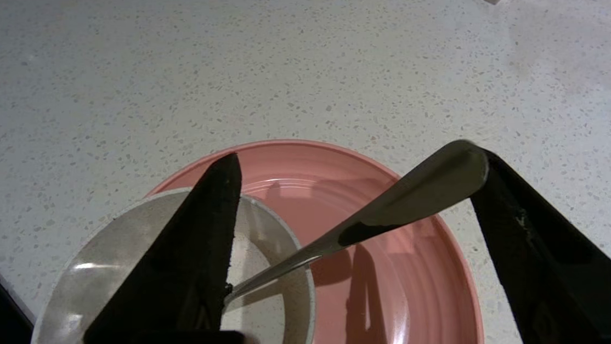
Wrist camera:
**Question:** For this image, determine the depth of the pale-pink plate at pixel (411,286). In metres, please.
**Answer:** 0.195

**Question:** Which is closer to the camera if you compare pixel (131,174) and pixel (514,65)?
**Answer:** pixel (131,174)

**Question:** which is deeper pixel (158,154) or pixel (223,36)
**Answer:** pixel (223,36)

